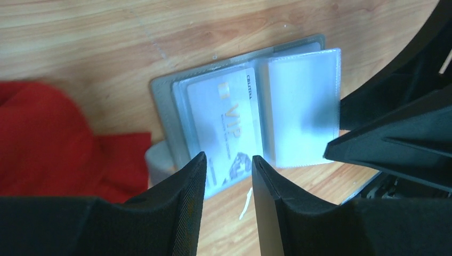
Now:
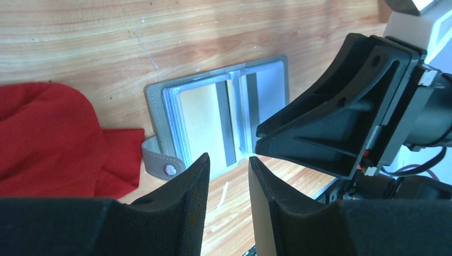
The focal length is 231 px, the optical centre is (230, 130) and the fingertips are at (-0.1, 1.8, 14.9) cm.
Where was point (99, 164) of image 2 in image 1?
[97, 177]
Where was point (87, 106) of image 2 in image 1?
[70, 110]
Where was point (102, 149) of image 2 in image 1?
[97, 159]
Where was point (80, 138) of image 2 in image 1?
[67, 149]
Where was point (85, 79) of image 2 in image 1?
[72, 74]
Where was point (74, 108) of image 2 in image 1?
[55, 112]
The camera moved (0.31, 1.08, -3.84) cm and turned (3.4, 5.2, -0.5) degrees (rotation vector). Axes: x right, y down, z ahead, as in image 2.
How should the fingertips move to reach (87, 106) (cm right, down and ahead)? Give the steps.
In image 1: (70, 110)
Lens distortion: small
Corrected for the turn = (70, 110) rotated by (-3.4, -5.2, 0.5) degrees = (38, 121)
Disparity in x = 38 - 87 = -49 px
Pixels from centre = 38 - 230 = -192 px
Depth = (focal length * move right - pixels from centre * move ahead) / disparity = (231 * 0.31 - (-192) * (-3.84)) / (-49) = (71.61 - 737.28) / (-49) = -665.67 / (-49) = 13.6 cm
Right of the camera = (x - centre x) * depth / focal length = (87 - 230) * 13.6 / 231 = -8.4 cm
Down from the camera = (y - centre y) * depth / focal length = (106 - 130) * 13.6 / 231 = -1.4 cm
Offset = (right, down, depth) - fingertips = (-8.4, -1.4, 13.6) - (-0.1, 1.8, 14.9) = (-8.3, -3.2, -1.3) cm
Is that point where the fingertips would close? no
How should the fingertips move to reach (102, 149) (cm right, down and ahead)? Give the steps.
In image 1: (97, 159)
Lens distortion: small
Corrected for the turn = (97, 159) rotated by (-3.4, -5.2, 0.5) degrees = (66, 174)
Disparity in x = 66 - 102 = -36 px
Pixels from centre = 66 - 230 = -164 px
Depth = (focal length * move right - pixels from centre * move ahead) / disparity = (231 * 0.31 - (-164) * (-3.84)) / (-36) = (71.61 - 629.76) / (-36) = -558.15 / (-36) = 15.5 cm
Right of the camera = (x - centre x) * depth / focal length = (102 - 230) * 15.5 / 231 = -8.6 cm
Down from the camera = (y - centre y) * depth / focal length = (149 - 130) * 15.5 / 231 = 1.3 cm
Offset = (right, down, depth) - fingertips = (-8.6, 1.3, 15.5) - (-0.1, 1.8, 14.9) = (-8.5, -0.5, 0.6) cm
Is that point where the fingertips would close? no
